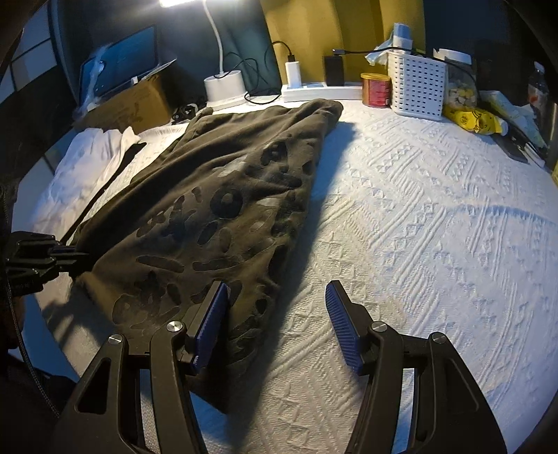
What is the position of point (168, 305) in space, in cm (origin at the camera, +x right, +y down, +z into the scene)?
(-6.8, 4.8, 11.7)

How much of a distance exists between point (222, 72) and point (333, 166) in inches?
15.95

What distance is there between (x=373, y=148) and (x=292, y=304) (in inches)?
7.76

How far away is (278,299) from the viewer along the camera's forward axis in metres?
0.127

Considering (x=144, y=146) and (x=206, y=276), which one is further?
(x=144, y=146)

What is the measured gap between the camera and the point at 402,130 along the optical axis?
24.3 cm

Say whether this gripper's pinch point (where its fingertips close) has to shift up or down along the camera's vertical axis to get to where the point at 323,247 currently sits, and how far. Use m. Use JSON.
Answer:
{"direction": "up", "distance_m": 0.023}

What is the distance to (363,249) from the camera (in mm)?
139

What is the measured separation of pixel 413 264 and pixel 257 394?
0.414 feet

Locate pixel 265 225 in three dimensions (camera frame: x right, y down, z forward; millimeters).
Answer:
(-7, -2, 141)

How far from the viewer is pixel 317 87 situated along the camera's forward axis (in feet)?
1.136

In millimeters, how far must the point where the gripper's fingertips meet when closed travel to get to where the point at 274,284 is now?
9

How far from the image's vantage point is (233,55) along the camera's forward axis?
0.364 metres

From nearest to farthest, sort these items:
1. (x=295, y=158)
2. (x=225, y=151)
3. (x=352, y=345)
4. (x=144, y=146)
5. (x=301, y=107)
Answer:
1. (x=352, y=345)
2. (x=295, y=158)
3. (x=225, y=151)
4. (x=301, y=107)
5. (x=144, y=146)

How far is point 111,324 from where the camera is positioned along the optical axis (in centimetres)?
10.9

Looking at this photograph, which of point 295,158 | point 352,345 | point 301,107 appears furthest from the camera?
point 301,107

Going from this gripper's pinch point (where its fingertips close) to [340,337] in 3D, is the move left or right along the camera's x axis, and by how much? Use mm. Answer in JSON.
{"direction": "right", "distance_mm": 28}

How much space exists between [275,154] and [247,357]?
0.151 metres

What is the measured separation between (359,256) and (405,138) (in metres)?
0.201

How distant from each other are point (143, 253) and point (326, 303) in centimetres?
12.9

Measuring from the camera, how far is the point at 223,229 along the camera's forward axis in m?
0.141

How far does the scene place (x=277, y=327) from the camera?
116 millimetres

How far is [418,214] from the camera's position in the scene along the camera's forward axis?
148 mm

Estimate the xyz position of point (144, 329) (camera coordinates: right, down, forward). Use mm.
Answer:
(-83, 64, 106)

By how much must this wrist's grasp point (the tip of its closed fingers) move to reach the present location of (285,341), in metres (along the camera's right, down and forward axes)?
(0.004, 0.027, -0.020)

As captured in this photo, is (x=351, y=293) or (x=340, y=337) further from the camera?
(x=351, y=293)

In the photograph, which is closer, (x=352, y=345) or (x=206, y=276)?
(x=352, y=345)
